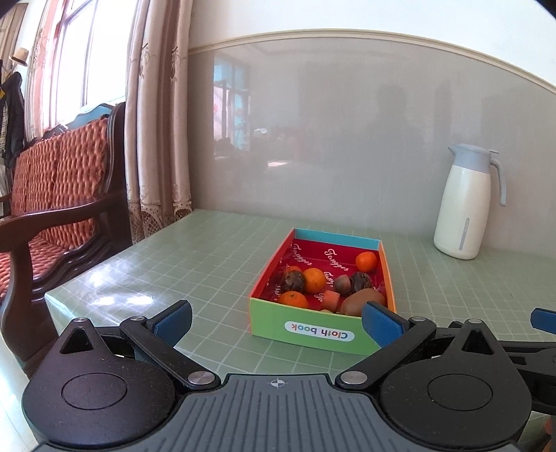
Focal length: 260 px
How far away does pixel <192, 204> sit from the point where this was shot? (Unit: centimeters) Return JSON. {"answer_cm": 83.9}
What's the camera-distance offset of pixel <324, 175> beyond pixel <286, 254>? (Unit: centimeters) Return JSON. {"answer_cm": 22.6}
Does pixel <442, 53> appear deeper in the image than pixel <411, 348>? Return JSON. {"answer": true}
